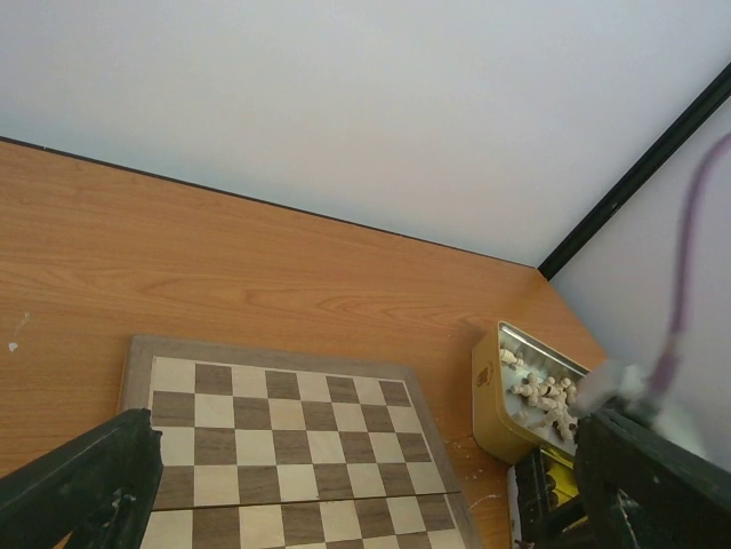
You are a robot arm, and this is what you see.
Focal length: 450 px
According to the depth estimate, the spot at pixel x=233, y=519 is 29.8 cm from the camera.
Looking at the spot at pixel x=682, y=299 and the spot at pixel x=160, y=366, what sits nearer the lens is the spot at pixel x=160, y=366.
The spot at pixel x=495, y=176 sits 80.6 cm from the camera.
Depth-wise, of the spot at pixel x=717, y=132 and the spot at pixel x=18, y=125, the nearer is the spot at pixel x=18, y=125.
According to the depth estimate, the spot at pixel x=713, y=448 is 73.0 cm from the camera.
